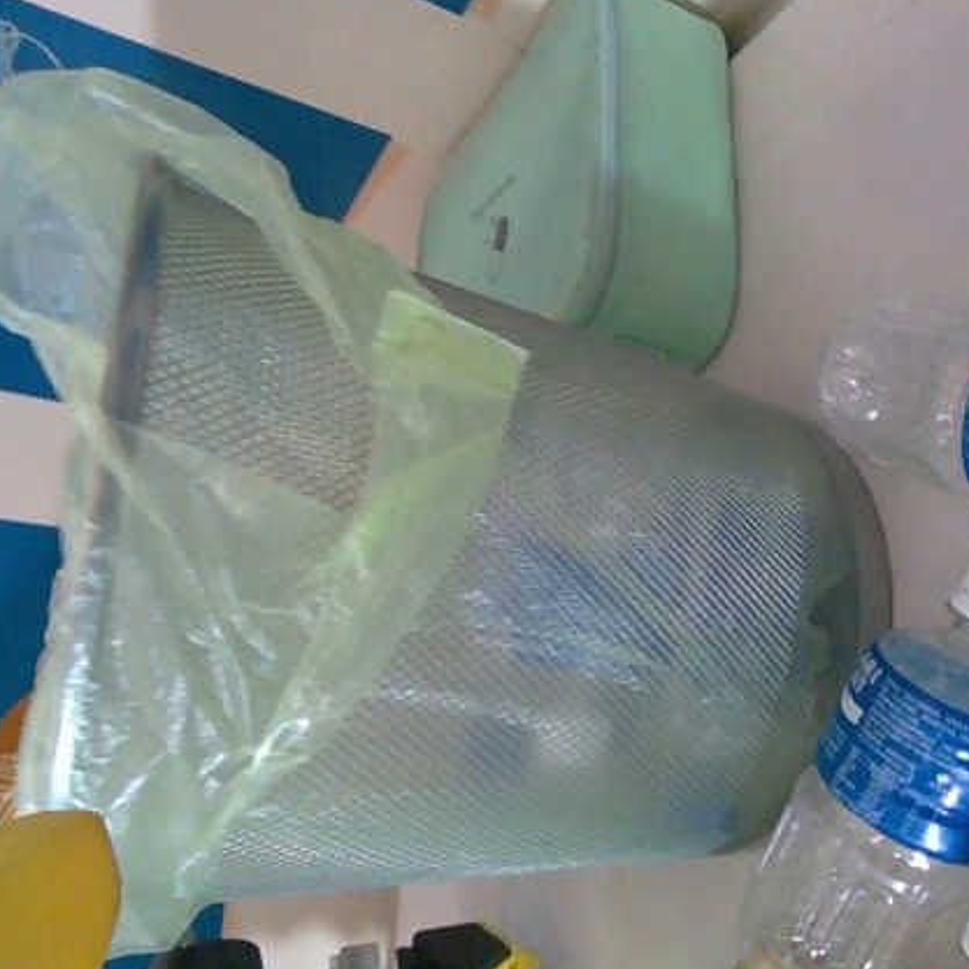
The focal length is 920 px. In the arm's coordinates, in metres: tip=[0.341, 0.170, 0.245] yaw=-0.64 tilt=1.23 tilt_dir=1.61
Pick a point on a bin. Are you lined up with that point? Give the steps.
Bin: at (514, 628)
Going straight down, the gripper lands: right of the picture
Offset right in the picture ≈ -0.148 m
Offset up in the picture ≈ 0.065 m
Picture right, in the arm's axes = (cos(yaw), sin(yaw)) = (cos(-0.64), sin(-0.64)) = (0.802, -0.597)
Picture up, in the arm's axes = (-sin(yaw), cos(yaw)) = (0.597, 0.802)
Move = offset right × picture right + offset up × picture up = -0.148 × (0.802, -0.597) + 0.065 × (0.597, 0.802) = (-0.080, 0.140) m
Target = tip + move = (0.341, 0.170) + (-0.080, 0.140) = (0.261, 0.310) m
Length of the move = √((-0.080)² + 0.140²) = 0.161 m
Lined up (within 0.02 m)? 0.161 ≥ 0.02, so no
